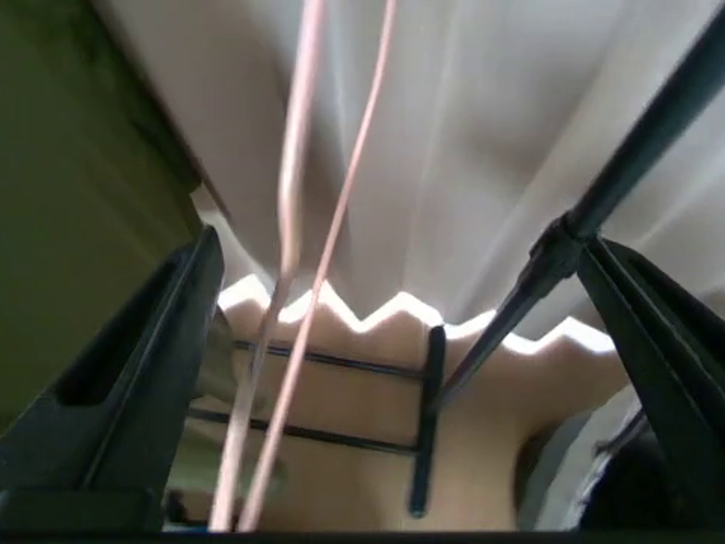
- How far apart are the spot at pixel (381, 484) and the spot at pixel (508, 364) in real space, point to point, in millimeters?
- The direct distance between the spot at pixel (381, 484) and the spot at pixel (508, 364) works out to 353 mm.
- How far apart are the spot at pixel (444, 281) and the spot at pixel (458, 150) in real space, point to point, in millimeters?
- The direct distance between the spot at pixel (444, 281) and the spot at pixel (458, 150) works out to 388 mm.
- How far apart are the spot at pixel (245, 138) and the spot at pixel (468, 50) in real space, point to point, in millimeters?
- The direct distance between the spot at pixel (245, 138) and the spot at pixel (468, 50) works out to 274 mm.
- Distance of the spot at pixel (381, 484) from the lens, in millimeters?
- The depth of the spot at pixel (381, 484) is 954 mm.
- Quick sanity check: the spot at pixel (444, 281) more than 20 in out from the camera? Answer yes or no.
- yes
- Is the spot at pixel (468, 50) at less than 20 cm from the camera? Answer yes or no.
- no
